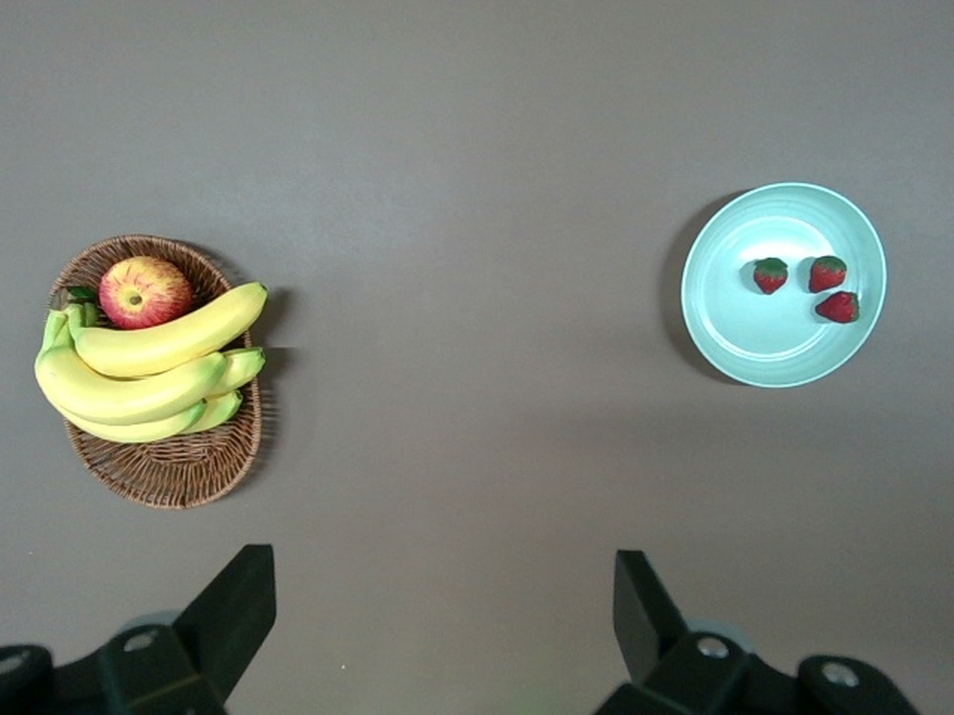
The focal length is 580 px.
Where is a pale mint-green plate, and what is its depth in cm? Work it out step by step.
Location: (769, 341)
Opposite edges: (681, 285), (886, 285)
Size in pixels = 886 − 681 = 205 px
Real size ≈ 19.6 cm
Depth = focal length × real size ÷ size in pixels = 580 × 19.6 ÷ 205 = 55.5 cm
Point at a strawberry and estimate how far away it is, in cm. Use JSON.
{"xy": [839, 306], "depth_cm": 55.6}
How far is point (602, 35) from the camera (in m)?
0.545
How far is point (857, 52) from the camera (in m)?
0.545
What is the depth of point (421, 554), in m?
0.636
